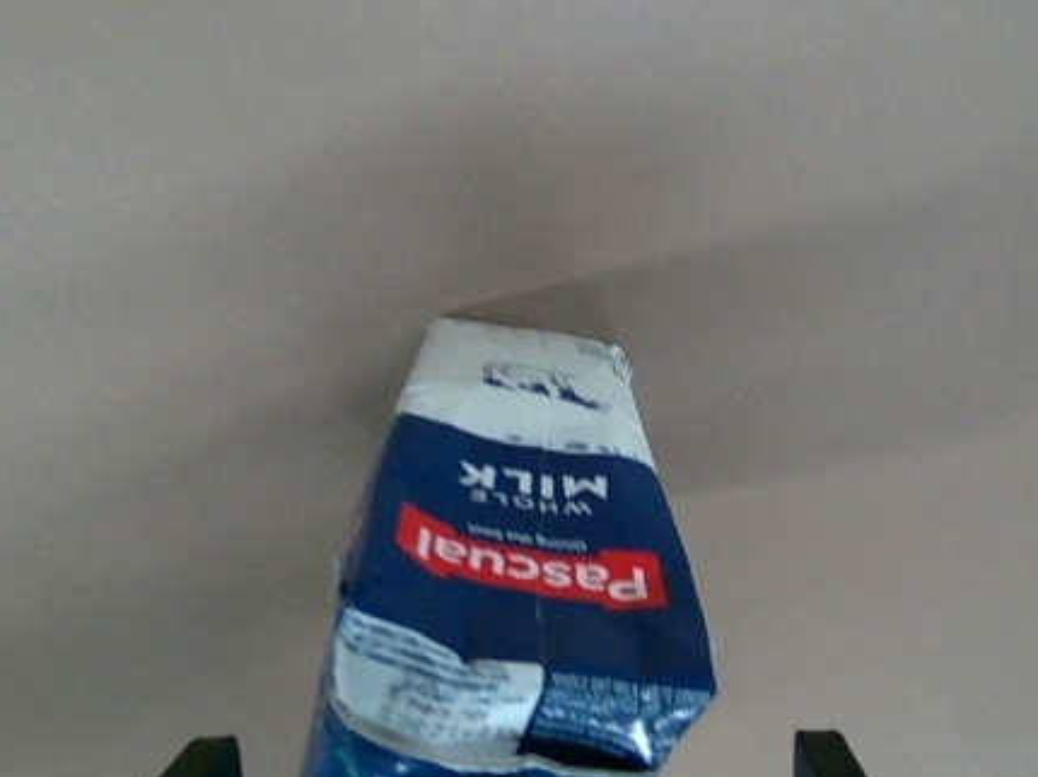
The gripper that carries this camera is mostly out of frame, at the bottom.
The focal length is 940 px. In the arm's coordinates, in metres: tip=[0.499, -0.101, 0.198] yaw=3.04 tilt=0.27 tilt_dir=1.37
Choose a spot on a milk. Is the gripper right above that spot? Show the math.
Milk: at (517, 599)
Where the gripper would land: (519, 743)
Offset right in the picture ≈ -0.001 m
Offset up in the picture ≈ 0.014 m
Picture right, in the arm's axes = (cos(yaw), sin(yaw)) = (cos(3.04), sin(3.04)) = (-0.995, 0.101)
Picture up, in the arm's axes = (-sin(yaw), cos(yaw)) = (-0.101, -0.995)
Move = offset right * picture right + offset up * picture up = -0.001 * (-0.995, 0.101) + 0.014 * (-0.101, -0.995) = (0.000, -0.014) m
Goal = tip + move = (0.499, -0.101) + (0.000, -0.014) = (0.499, -0.115) m
Distance to move = sqrt(0.000^2 + (-0.014)^2) = 0.014 m
Lined up (within 0.02 m)? 0.014 < 0.02, so yes
